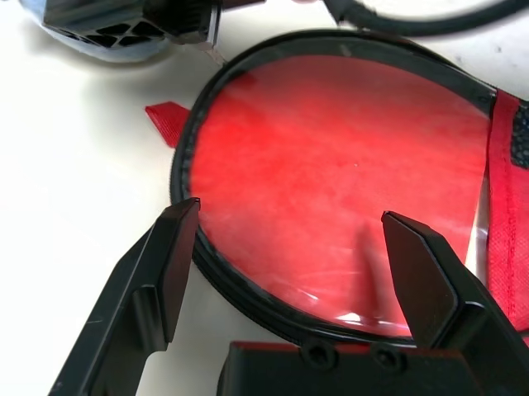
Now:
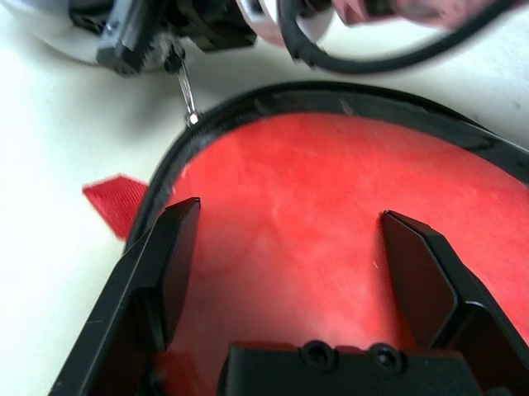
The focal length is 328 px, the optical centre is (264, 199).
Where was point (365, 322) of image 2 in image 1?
[351, 191]
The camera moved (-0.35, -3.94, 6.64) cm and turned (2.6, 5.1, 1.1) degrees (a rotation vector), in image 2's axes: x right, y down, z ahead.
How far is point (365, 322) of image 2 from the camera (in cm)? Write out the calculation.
Same point in image 1: (351, 191)
Lens distortion: small
Corrected for the turn = (351, 191) rotated by (-2.6, -5.1, -1.1) degrees = (320, 205)
Shift in y = 205 - 322 = -117 px
Pixels from centre = 205 - 199 = 6 px
Depth = (focal length * move down - pixels from centre * move ahead) / shift = (328 * (-3.94) - 6 * 6.64) / (-117) = (-1292.32 - 39.84) / (-117) = -1332.16 / (-117) = 11.4 cm
